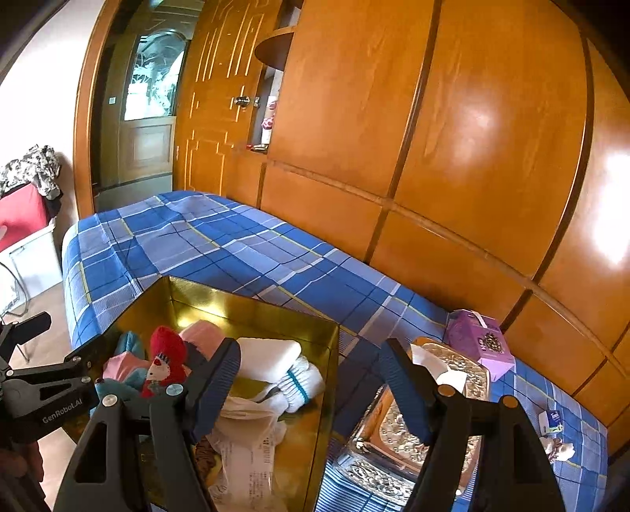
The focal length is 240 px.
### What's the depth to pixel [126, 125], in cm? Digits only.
198.5

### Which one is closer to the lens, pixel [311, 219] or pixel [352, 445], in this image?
pixel [352, 445]

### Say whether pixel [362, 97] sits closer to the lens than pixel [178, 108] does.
Yep.

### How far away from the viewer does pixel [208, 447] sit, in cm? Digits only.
17.5

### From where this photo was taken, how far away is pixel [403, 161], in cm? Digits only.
44.4

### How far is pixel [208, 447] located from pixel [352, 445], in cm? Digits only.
13.5

